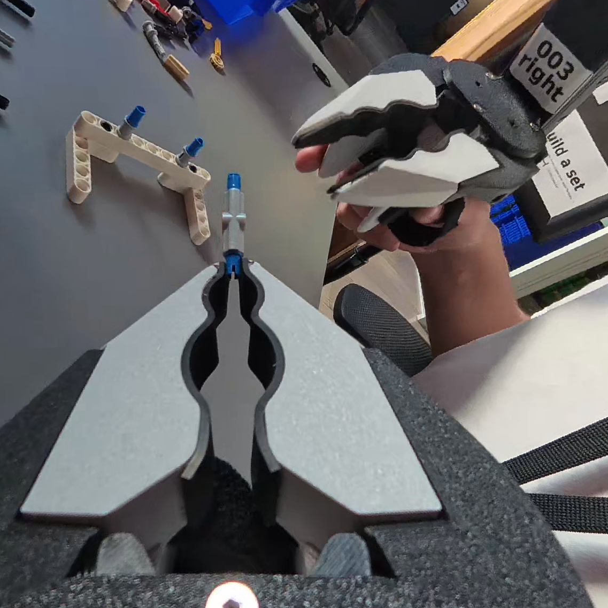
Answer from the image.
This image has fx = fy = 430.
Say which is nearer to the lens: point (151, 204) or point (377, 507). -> point (377, 507)
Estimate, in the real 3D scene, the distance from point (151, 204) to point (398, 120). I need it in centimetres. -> 13.7 cm
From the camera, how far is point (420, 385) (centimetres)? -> 35.4 cm
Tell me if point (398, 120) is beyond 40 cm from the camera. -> nope
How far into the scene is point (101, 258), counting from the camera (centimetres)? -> 16.8 cm
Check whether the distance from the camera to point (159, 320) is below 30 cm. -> yep
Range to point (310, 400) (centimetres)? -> 8.5 cm
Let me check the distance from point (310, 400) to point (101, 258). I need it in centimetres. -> 12.5 cm
